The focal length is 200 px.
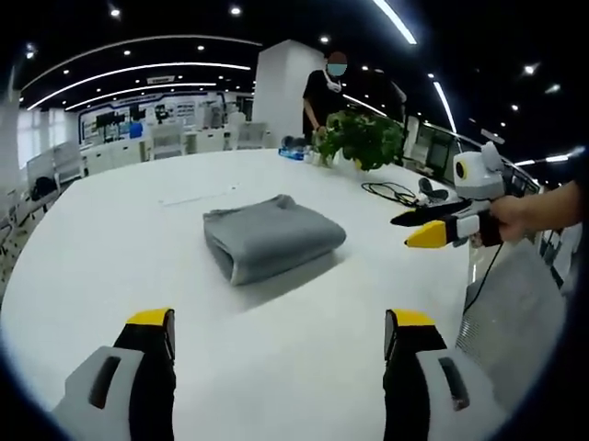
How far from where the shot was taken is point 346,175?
0.82 m

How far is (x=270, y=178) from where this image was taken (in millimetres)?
640

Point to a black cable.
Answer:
(394, 191)

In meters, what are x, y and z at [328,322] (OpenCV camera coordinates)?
(0.045, 0.114, 0.201)

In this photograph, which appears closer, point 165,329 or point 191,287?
point 165,329

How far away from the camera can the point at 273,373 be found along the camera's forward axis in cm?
14.1

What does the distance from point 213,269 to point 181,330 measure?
10.2cm

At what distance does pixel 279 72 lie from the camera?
271.4 centimetres

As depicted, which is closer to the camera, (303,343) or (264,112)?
(303,343)

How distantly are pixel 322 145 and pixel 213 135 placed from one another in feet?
7.03

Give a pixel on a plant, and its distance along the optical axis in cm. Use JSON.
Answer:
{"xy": [361, 138], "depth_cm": 67.5}

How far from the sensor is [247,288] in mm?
232

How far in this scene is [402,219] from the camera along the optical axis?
0.24 meters

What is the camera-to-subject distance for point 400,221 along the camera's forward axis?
0.784 ft

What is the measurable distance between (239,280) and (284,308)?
0.207 feet

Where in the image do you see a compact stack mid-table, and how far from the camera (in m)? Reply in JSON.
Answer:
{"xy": [276, 241], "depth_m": 0.245}

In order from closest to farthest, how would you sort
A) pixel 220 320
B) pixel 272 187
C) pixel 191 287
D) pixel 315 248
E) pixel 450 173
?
pixel 220 320
pixel 191 287
pixel 315 248
pixel 272 187
pixel 450 173

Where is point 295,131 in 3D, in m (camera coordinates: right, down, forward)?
(0.111, -1.430, 2.809)

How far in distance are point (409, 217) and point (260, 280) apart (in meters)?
0.22

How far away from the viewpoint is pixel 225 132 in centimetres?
245.7
